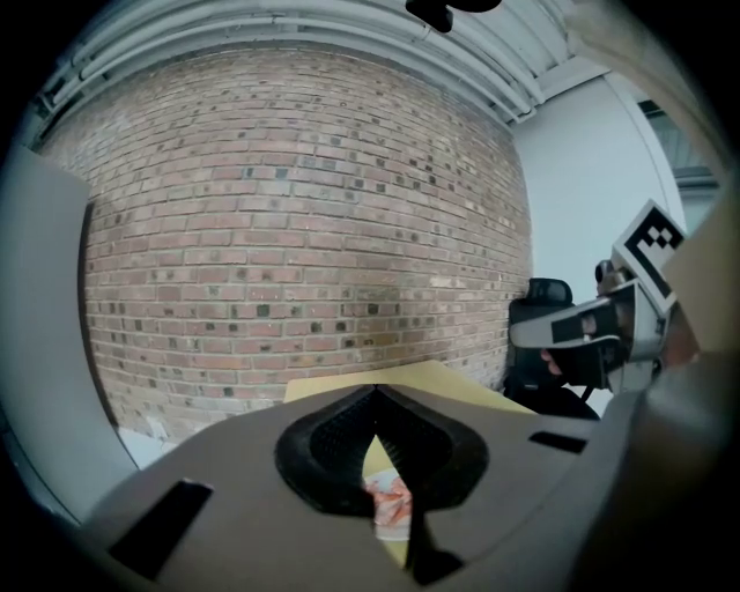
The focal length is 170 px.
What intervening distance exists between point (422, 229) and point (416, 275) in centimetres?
20.2

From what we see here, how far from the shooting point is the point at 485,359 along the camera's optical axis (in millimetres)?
915

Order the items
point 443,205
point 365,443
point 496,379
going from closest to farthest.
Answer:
point 365,443 < point 443,205 < point 496,379

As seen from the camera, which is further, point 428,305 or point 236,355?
point 428,305

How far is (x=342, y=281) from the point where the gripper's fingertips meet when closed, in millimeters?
515

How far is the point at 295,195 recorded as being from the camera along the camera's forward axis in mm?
519

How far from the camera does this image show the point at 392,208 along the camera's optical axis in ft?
2.11

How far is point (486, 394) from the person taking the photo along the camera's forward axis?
44.1 cm

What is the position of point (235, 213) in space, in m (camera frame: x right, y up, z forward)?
(-0.453, 0.279, 0.455)

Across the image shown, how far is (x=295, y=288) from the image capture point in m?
0.55

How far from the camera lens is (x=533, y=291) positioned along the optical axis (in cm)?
89.7

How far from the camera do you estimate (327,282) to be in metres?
0.58

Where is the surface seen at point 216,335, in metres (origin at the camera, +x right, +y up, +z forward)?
(-0.519, -0.128, 0.461)

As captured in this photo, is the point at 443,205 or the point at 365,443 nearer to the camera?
the point at 365,443

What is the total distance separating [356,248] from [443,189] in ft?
1.77

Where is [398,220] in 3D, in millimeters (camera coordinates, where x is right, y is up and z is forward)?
(103, 308, 656)

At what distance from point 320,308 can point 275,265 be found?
0.21m

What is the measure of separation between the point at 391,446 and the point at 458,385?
55.1 cm

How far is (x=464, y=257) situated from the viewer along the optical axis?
0.79m

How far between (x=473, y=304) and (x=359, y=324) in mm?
615

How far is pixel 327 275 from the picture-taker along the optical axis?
58.1 centimetres

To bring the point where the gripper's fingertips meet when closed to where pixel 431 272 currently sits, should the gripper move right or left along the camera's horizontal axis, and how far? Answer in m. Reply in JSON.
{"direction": "right", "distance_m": 0.248}

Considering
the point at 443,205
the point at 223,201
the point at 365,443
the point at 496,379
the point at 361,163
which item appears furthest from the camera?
the point at 496,379

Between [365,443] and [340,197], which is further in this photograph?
[340,197]

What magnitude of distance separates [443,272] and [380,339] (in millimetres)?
408

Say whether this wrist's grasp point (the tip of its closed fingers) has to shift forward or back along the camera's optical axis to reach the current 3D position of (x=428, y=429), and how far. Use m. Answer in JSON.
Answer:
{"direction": "back", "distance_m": 0.047}

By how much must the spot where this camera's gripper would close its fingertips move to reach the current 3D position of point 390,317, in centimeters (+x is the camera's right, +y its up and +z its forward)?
(6.1, -2.4, 56.4)
